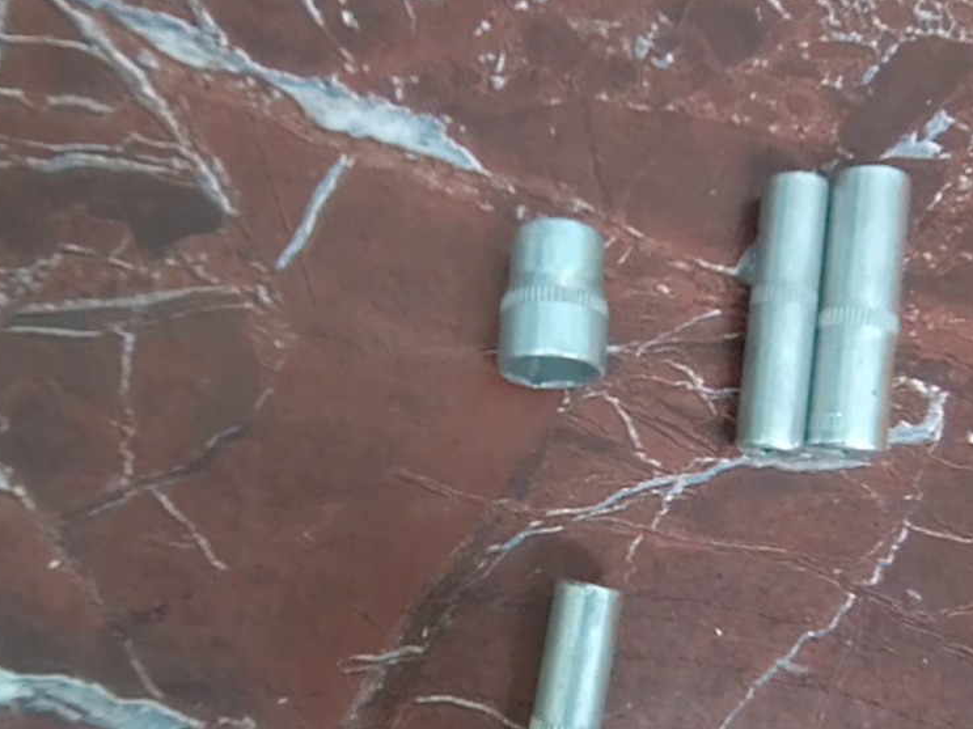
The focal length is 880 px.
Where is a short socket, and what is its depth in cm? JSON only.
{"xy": [559, 257], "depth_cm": 14.2}
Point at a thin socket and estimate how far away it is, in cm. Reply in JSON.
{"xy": [576, 666], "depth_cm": 14.5}
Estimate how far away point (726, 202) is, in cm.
16.5
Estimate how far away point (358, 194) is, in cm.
15.3
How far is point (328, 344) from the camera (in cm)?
15.1
